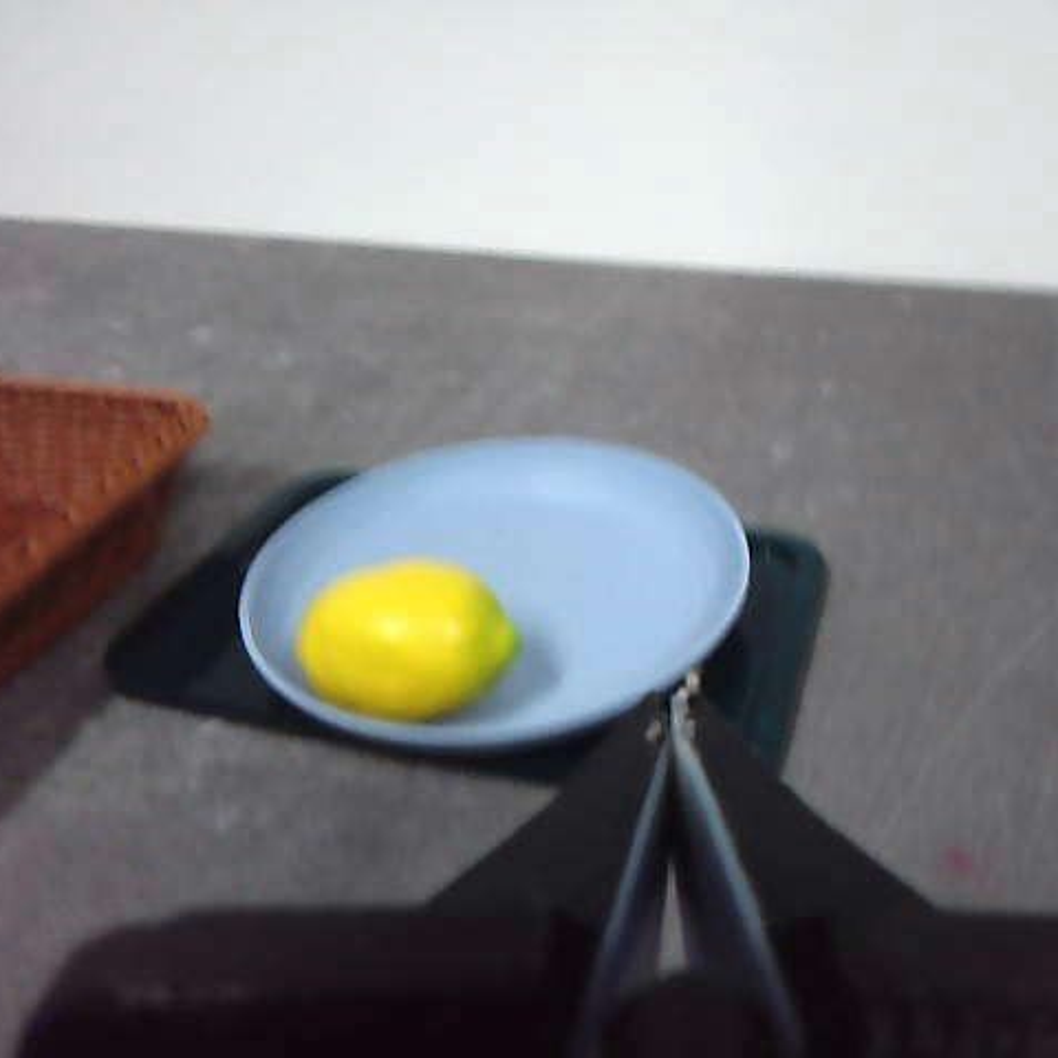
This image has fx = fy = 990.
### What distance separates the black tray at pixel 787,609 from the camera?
414 mm.

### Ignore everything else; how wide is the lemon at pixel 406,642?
74 mm.

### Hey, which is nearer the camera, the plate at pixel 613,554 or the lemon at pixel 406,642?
The lemon.

